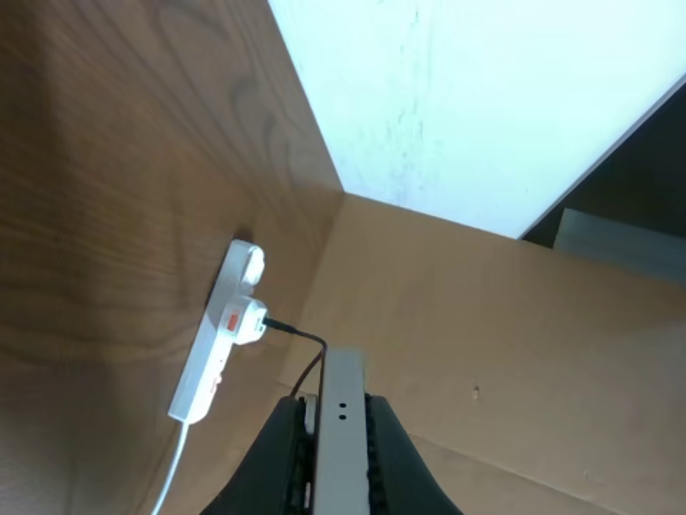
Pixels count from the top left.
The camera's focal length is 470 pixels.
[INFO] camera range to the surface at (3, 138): 0.23 m
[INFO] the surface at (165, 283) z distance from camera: 0.41 m
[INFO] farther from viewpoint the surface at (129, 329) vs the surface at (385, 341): the surface at (385, 341)
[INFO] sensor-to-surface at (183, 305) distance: 0.46 m
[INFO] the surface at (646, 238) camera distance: 0.86 m
